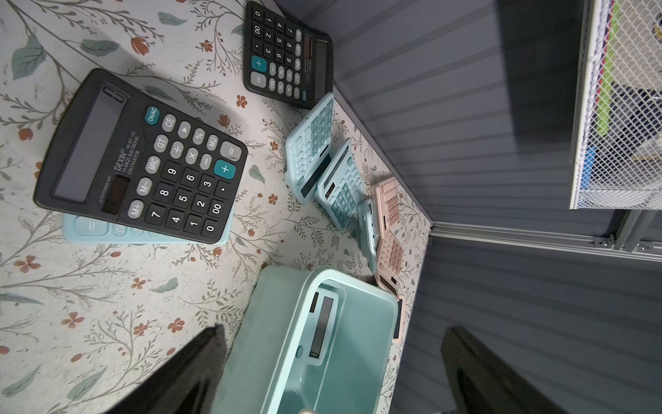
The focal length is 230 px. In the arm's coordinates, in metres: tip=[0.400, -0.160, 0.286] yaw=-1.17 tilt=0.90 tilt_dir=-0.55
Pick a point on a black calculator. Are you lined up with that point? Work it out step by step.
Black calculator: pixel (143, 161)
Where the gripper would land, going straight down: (171, 252)
Gap right in the picture ≈ -0.032 m
Gap up in the picture ≈ 0.093 m
Picture right, in the arm's axes = (cos(yaw), sin(yaw)) = (cos(-1.17), sin(-1.17)) = (0.390, -0.921)
Picture up, in the arm's axes = (-sin(yaw), cos(yaw)) = (0.921, 0.390)
Move = gap right × picture right + gap up × picture up = -0.032 × (0.390, -0.921) + 0.093 × (0.921, 0.390) = (0.073, 0.066) m
Goal = tip + move = (0.400, -0.160) + (0.073, 0.066) = (0.473, -0.094) m
Distance to move = √(0.073² + 0.066²) = 0.098 m
Lined up (within 0.02 m)? 0.098 ≥ 0.02, so no
